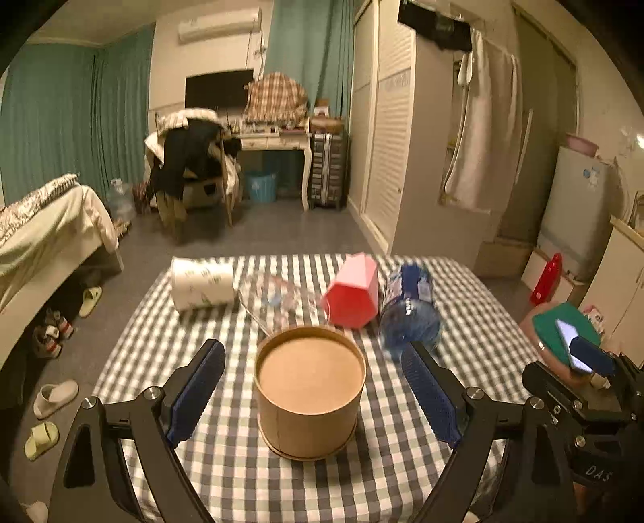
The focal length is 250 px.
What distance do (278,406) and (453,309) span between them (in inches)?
11.64

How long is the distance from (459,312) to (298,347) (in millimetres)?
264

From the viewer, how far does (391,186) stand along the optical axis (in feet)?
4.234

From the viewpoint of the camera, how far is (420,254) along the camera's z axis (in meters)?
1.208

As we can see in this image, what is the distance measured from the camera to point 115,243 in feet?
3.575

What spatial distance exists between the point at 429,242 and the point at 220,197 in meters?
1.811

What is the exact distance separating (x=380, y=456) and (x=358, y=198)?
6.369 feet

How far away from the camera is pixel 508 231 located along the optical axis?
121.4 centimetres

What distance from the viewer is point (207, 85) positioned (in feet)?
5.731

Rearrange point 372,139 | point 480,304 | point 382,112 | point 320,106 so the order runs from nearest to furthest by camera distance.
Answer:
1. point 480,304
2. point 382,112
3. point 372,139
4. point 320,106

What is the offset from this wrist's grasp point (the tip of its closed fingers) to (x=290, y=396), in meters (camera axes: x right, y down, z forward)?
(-0.013, 0.035, 0.000)

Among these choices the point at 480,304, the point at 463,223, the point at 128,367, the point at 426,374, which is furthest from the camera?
the point at 463,223

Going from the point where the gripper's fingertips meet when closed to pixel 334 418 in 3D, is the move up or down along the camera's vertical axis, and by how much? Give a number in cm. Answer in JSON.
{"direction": "down", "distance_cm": 4.7}

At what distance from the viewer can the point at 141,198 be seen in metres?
2.018

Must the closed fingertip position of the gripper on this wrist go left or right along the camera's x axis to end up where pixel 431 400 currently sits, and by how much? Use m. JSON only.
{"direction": "right", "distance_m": 0.041}

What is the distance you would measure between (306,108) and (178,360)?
8.024ft

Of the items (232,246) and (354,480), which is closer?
(354,480)

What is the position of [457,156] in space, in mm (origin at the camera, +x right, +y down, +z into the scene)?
(673, -555, 912)

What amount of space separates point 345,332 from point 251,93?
2.408 meters

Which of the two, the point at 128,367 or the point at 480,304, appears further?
the point at 480,304

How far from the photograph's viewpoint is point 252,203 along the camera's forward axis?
7.444ft

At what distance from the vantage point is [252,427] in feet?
0.590

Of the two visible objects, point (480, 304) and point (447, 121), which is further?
point (447, 121)

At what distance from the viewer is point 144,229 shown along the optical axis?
5.807 feet

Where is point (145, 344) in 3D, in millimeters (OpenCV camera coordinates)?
(-201, 84, 241)

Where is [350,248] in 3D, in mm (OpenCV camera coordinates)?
(241, -174, 1574)

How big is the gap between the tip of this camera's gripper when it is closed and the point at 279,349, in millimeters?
42
